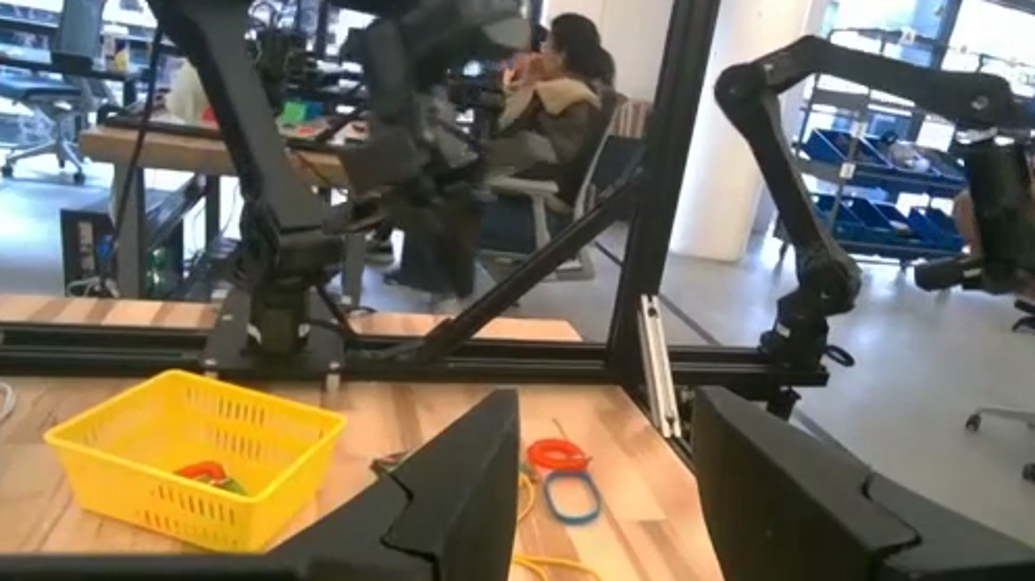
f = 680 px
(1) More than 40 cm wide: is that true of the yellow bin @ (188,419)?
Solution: No
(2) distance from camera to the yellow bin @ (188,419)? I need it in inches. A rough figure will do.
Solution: I'd say 20 in.
